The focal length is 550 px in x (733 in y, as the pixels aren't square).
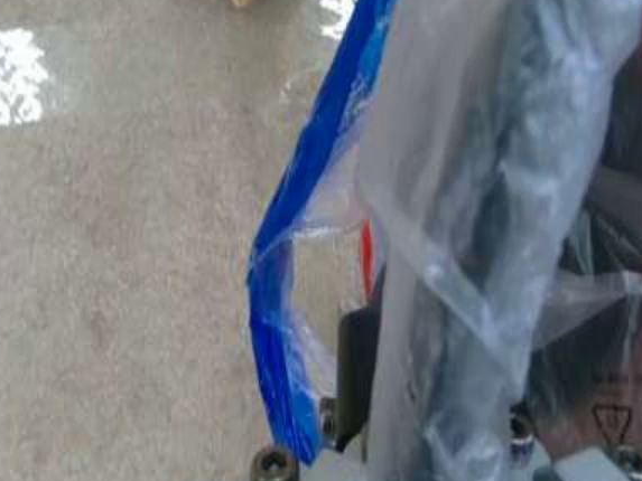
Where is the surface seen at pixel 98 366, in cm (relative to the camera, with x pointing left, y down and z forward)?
(15.0, 6.4, 37.7)

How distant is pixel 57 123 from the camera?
370mm

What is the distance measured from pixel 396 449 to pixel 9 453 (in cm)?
36.0

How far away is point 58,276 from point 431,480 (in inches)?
13.73

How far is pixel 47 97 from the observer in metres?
0.369

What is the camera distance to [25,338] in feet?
1.195

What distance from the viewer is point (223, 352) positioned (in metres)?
0.400

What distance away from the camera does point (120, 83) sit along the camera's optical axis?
37.9 centimetres

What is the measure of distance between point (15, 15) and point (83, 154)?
73 millimetres

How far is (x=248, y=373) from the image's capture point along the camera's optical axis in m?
0.405

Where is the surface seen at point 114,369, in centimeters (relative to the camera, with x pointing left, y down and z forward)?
(14.0, 6.7, 38.1)

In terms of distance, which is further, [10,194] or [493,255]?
[10,194]

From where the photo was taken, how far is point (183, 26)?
38.7 centimetres

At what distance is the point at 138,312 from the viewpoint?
15.15 inches

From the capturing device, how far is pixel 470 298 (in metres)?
0.073

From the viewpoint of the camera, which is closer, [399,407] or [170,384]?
[399,407]

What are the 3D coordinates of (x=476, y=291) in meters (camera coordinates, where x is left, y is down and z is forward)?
(-0.021, 0.005, 0.073)

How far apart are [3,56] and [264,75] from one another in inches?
6.41

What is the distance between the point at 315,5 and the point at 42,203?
211mm

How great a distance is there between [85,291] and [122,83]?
0.107 m
